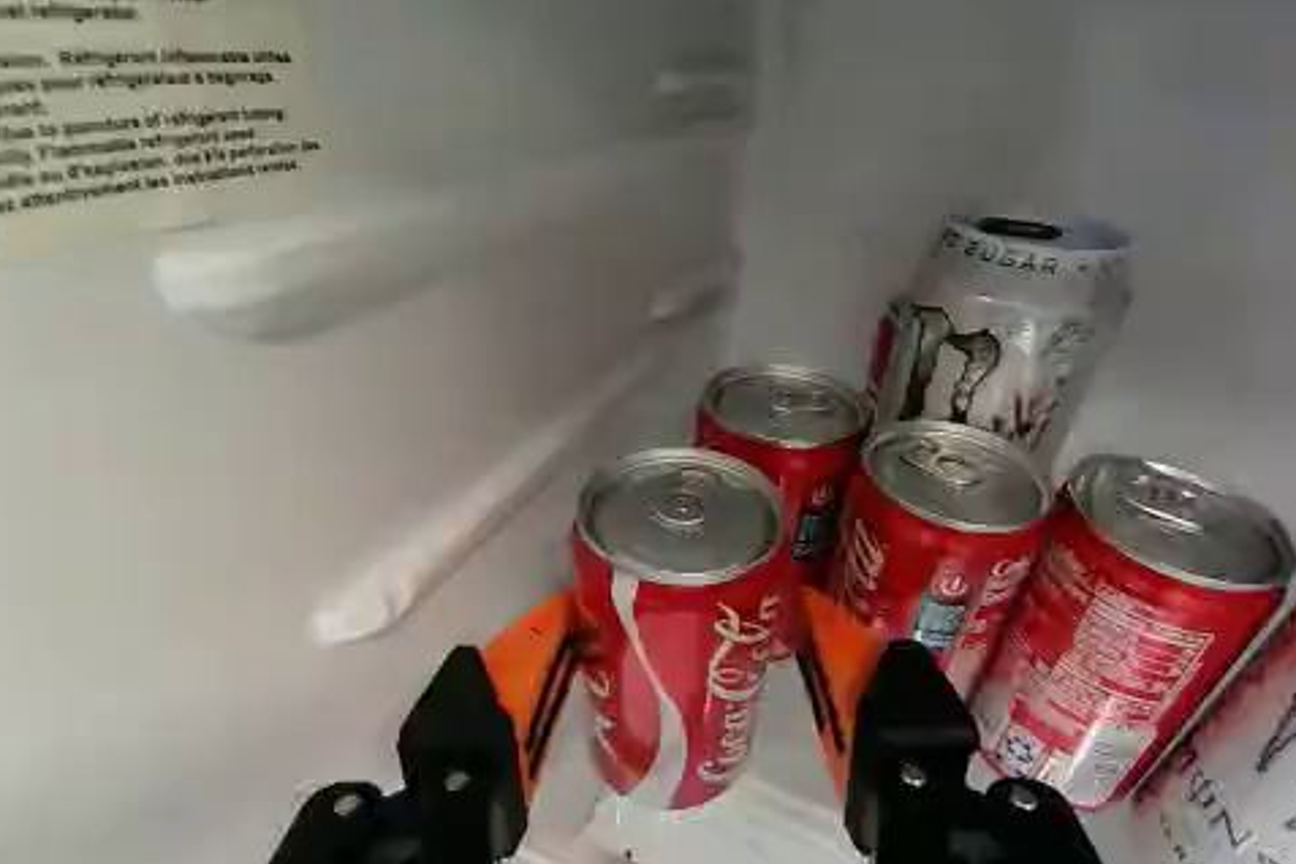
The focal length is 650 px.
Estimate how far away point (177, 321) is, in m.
0.108
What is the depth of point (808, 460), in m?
0.194
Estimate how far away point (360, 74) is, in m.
0.125
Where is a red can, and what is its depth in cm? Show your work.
Pixel: (680, 634)
Edges: (585, 628), (783, 628)
Apparent size = 783 - 585 = 198 px
Actual size ~ 5.2 cm
Depth = focal length * actual size / apparent size = 650 * 5.2 / 198 = 17.1 cm
